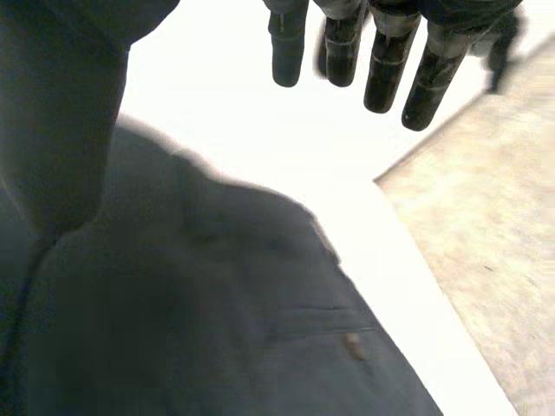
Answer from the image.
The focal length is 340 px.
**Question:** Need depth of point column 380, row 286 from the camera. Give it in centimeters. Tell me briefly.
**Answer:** From the lens, point column 380, row 286 is about 49.6 centimeters away.

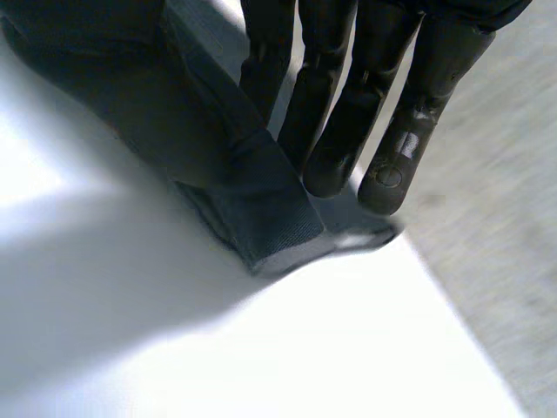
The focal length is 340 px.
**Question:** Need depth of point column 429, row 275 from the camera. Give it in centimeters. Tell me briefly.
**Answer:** From the lens, point column 429, row 275 is about 54.7 centimeters away.

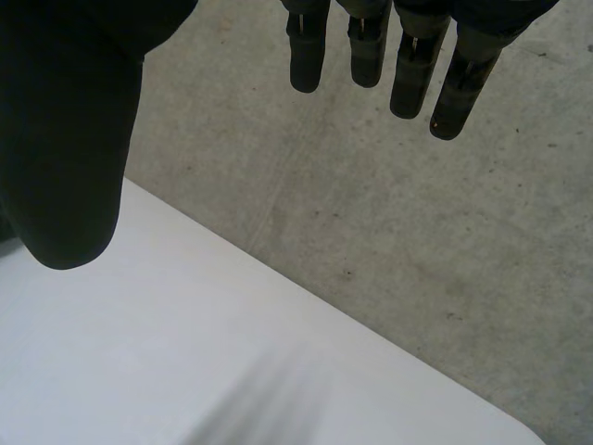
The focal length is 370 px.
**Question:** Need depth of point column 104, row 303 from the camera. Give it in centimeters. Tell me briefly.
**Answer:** From the lens, point column 104, row 303 is about 44.3 centimeters away.

